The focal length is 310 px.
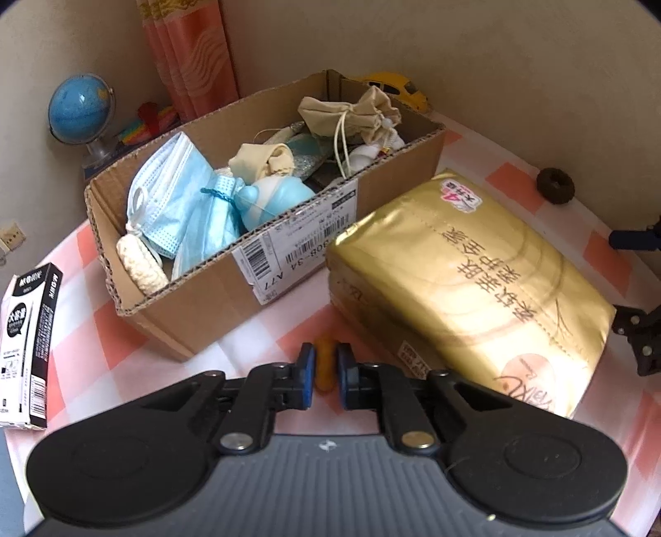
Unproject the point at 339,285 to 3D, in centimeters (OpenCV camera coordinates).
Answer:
(0.6, 0.4, 15.2)

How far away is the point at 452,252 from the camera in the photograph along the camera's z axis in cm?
12.8

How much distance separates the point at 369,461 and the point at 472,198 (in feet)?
0.462

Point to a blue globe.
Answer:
(81, 108)

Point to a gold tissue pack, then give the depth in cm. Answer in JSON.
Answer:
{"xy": [467, 281], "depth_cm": 12.0}

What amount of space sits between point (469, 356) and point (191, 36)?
0.737m

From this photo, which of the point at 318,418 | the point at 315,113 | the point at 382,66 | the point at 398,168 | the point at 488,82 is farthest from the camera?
the point at 382,66

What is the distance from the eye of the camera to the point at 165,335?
0.445 feet

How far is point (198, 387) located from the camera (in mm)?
83

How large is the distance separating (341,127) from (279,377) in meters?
0.156

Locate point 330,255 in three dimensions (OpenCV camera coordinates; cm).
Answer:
(0.1, -1.0, 14.0)

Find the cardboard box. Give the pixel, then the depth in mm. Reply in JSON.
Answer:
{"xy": [215, 289], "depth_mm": 139}

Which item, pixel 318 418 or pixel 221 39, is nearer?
pixel 318 418

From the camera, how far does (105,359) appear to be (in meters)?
0.173

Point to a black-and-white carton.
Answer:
(27,343)

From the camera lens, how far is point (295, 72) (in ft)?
1.540

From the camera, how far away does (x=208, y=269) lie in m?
0.127

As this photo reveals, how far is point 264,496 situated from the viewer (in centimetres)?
4.4

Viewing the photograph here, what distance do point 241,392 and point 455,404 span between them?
59mm

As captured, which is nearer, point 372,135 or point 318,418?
point 318,418

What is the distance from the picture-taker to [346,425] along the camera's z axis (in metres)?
0.148
